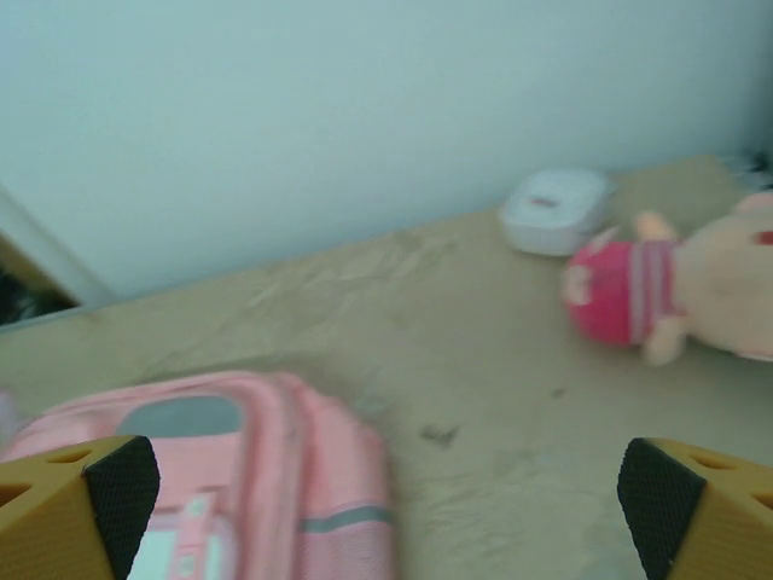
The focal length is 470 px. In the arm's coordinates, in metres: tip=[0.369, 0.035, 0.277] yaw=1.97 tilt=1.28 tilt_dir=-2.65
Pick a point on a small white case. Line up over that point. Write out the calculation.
Small white case: at (557, 208)
Going straight down, the gripper lands: below the picture
Error right in the picture ≈ 0.102 m
Error up in the picture ≈ 0.341 m
Picture right, in the arm's axes = (cos(yaw), sin(yaw)) = (cos(1.97), sin(1.97)) = (-0.389, 0.921)
Picture up, in the arm's axes = (-sin(yaw), cos(yaw)) = (-0.921, -0.389)
Move = error right × picture right + error up × picture up = 0.102 × (-0.389, 0.921) + 0.341 × (-0.921, -0.389) = (-0.354, -0.039) m
Target = tip + move = (0.369, 0.035) + (-0.354, -0.039) = (0.015, -0.004) m
Length of the move = √((-0.354)² + (-0.039)²) = 0.356 m
Lined up before moving (within 0.02 m)? 0.356 ≥ 0.02, so no
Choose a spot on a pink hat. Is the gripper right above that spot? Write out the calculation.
Pink hat: at (612, 293)
Going straight down, the gripper lands: below the picture
Error right in the picture ≈ 0.107 m
Error up in the picture ≈ 0.203 m
Picture right, in the arm's axes = (cos(yaw), sin(yaw)) = (cos(1.97), sin(1.97)) = (-0.389, 0.921)
Picture up, in the arm's axes = (-sin(yaw), cos(yaw)) = (-0.921, -0.389)
Move = error right × picture right + error up × picture up = 0.107 × (-0.389, 0.921) + 0.203 × (-0.921, -0.389) = (-0.229, 0.020) m
Target = tip + move = (0.369, 0.035) + (-0.229, 0.020) = (0.140, 0.055) m
Length of the move = √((-0.229)² + 0.020²) = 0.230 m
Lined up (within 0.02 m)? 0.230 ≥ 0.02, so no
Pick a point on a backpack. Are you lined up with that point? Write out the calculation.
Backpack: at (242, 471)
Going straight down, the gripper lands: below the picture
Error right in the picture ≈ -0.155 m
Error up in the picture ≈ 0.096 m
Picture right, in the arm's axes = (cos(yaw), sin(yaw)) = (cos(1.97), sin(1.97)) = (-0.389, 0.921)
Picture up, in the arm's axes = (-sin(yaw), cos(yaw)) = (-0.921, -0.389)
Move = error right × picture right + error up × picture up = -0.155 × (-0.389, 0.921) + 0.096 × (-0.921, -0.389) = (-0.028, -0.180) m
Target = tip + move = (0.369, 0.035) + (-0.028, -0.180) = (0.341, -0.145) m
Length of the move = √((-0.028)² + (-0.180)²) = 0.182 m
Lined up (within 0.02 m)? 0.182 ≥ 0.02, so no
